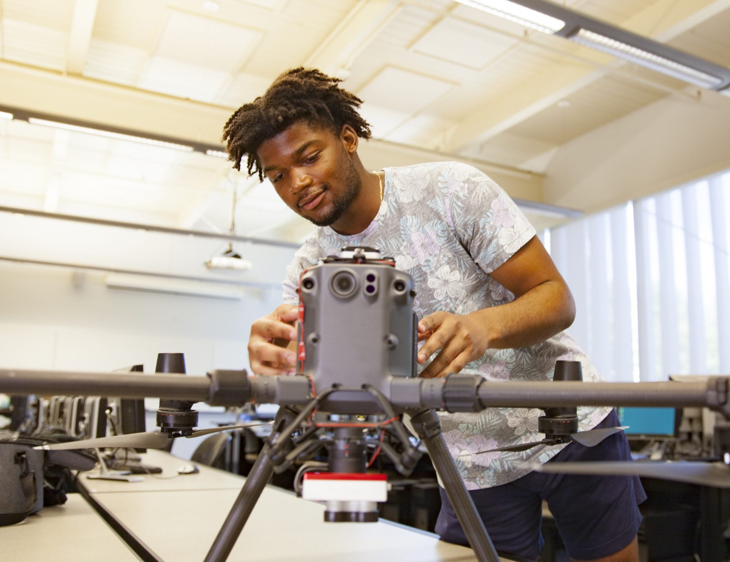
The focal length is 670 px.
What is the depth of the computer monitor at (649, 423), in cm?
387.9
